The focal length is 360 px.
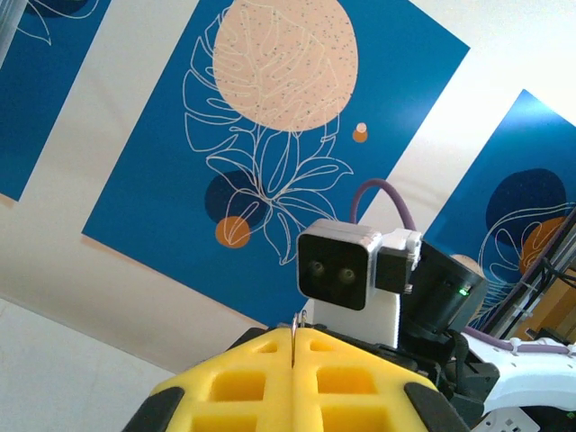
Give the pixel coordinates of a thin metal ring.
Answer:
(293, 328)

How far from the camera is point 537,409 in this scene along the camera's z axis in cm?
40.5

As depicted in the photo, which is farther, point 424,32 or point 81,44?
point 424,32

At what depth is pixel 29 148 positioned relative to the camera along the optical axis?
22.63 inches

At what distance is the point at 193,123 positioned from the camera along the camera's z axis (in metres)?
0.59

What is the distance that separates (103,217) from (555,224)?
84.6cm

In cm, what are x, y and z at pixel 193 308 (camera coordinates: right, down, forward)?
(-17.8, 17.5, 66.5)

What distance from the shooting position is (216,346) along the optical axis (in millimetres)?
688

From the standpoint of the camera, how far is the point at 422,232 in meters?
0.67

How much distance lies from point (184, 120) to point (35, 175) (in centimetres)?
26.6

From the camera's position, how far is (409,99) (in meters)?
0.61

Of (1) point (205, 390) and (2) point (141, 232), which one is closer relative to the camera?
(1) point (205, 390)

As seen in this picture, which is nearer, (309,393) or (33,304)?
(309,393)

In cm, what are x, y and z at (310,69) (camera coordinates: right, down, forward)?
(3.7, -24.0, 58.1)

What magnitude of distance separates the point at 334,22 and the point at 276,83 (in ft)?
0.44

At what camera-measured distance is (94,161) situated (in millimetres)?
588

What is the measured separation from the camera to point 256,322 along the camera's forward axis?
683 millimetres

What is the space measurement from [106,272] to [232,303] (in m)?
0.23
